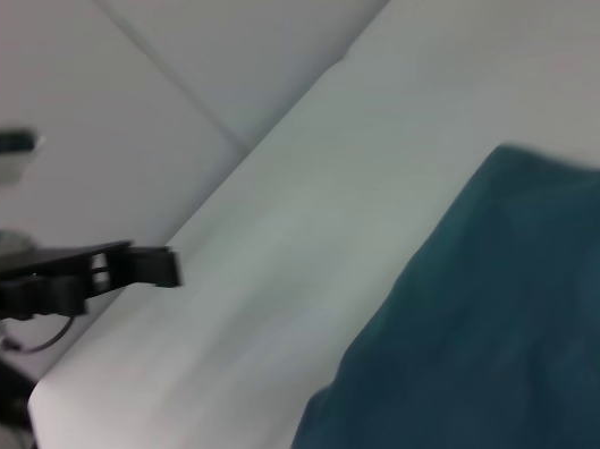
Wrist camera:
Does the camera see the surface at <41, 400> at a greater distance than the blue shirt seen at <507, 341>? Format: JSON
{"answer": true}
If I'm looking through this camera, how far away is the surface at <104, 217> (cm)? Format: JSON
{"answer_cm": 84}
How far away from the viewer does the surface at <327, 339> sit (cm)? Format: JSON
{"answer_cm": 50}
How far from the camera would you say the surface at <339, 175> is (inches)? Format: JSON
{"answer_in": 26}
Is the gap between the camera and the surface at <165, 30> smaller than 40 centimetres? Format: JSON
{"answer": false}
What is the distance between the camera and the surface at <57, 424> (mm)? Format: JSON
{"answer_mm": 715}
